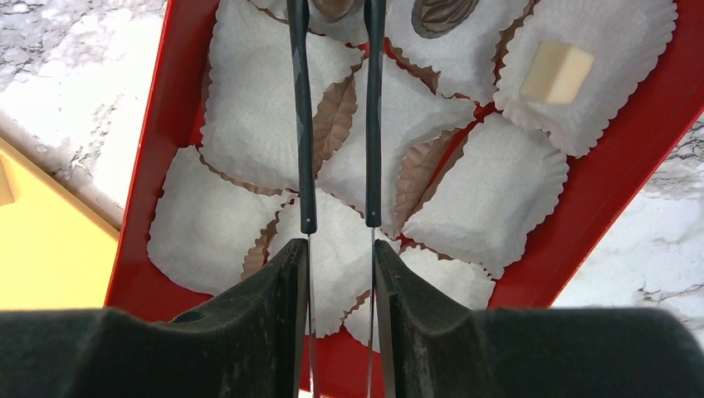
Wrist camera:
which way from the gripper is the yellow tray at (57, 238) in the image, left or right?
Left.
The red box at (609, 173) needs to end up where the chocolate at (433, 21) is; how far left/right, up/down and forward/back should it go by the camera's axes?
Left by 83 millimetres / up by 70 millimetres / back by 2 millimetres.
Considering only the image's vertical axis, to reach the yellow tray at (57, 238), which way does the red box at (609, 173) need to move?
Down.
